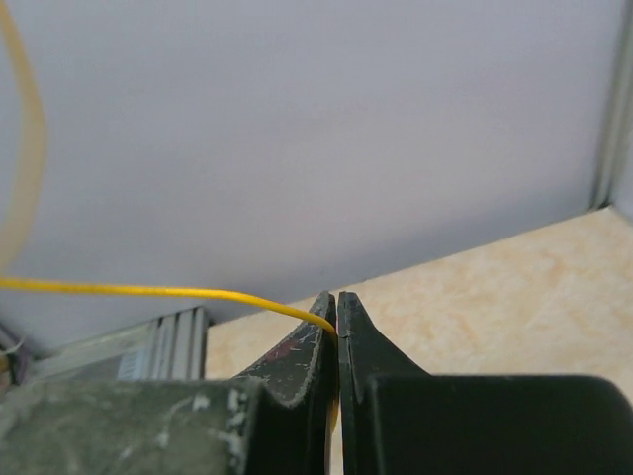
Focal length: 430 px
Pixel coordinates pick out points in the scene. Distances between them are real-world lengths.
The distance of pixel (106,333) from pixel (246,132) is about 43.3 centimeters.
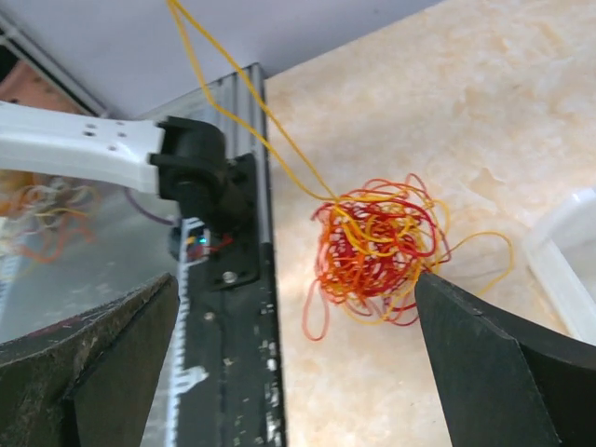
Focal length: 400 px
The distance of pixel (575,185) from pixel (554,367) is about 37.7 centimeters.
